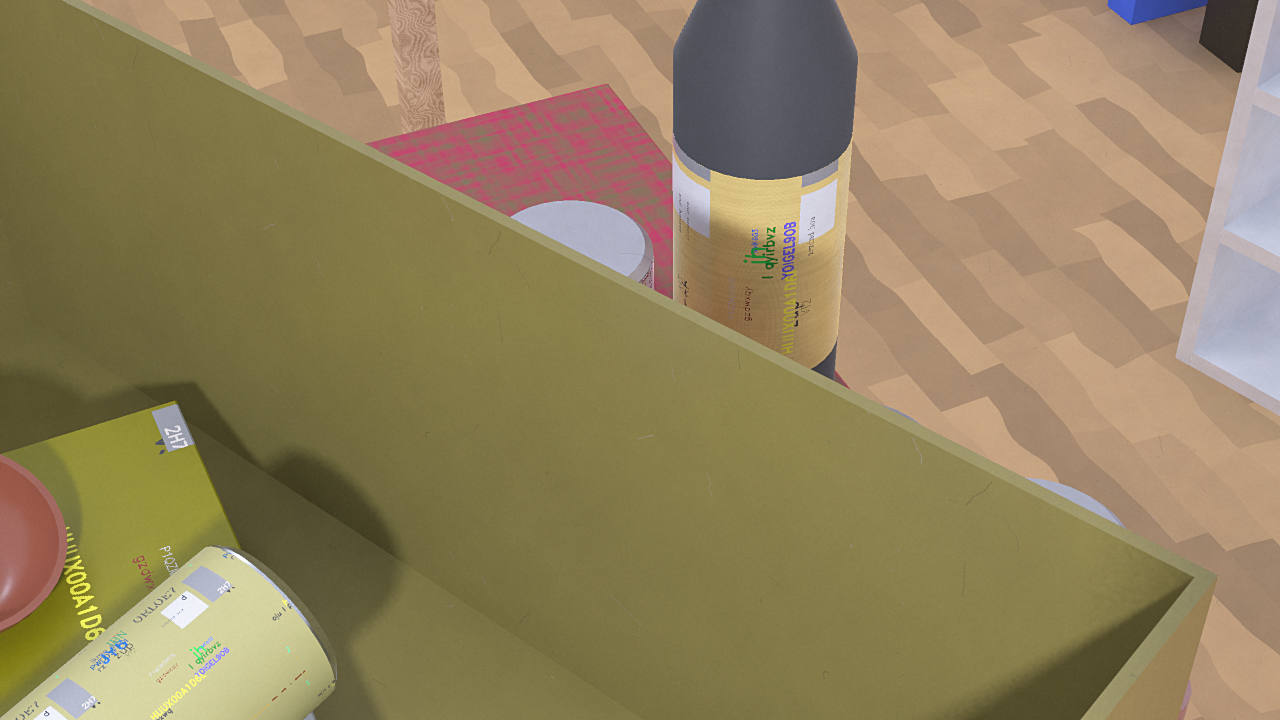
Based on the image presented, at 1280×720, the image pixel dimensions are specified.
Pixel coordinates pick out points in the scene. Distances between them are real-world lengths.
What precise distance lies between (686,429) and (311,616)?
0.138 metres

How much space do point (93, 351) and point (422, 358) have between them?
0.269 metres

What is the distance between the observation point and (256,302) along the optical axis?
76.0 cm

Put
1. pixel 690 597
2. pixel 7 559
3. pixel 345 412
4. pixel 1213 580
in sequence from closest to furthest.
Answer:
pixel 1213 580 < pixel 690 597 < pixel 7 559 < pixel 345 412

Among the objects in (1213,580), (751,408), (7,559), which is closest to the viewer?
(1213,580)

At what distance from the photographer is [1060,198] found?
7.147 feet

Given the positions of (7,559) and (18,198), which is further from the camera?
(18,198)

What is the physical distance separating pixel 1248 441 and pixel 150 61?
1415 millimetres

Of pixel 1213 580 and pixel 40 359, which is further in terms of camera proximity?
pixel 40 359

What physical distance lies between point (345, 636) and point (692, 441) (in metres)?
0.226

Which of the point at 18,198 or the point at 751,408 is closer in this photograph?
the point at 751,408

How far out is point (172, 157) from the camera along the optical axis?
2.433 ft

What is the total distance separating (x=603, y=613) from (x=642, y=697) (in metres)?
0.041

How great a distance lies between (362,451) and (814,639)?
0.232m

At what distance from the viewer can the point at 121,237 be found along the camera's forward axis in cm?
81.0

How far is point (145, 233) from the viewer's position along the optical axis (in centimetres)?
79.3

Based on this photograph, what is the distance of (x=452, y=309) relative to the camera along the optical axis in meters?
0.665

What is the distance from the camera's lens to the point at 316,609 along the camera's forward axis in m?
0.777

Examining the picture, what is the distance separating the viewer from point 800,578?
61.2 cm

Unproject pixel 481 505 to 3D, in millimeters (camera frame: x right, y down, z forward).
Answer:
(-62, 57, 726)

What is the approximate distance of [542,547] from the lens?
0.712m

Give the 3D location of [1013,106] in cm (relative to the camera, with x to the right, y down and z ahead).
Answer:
(47.0, -31.9, 232.7)

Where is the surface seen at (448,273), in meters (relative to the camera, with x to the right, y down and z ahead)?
(-0.068, -0.031, 0.654)
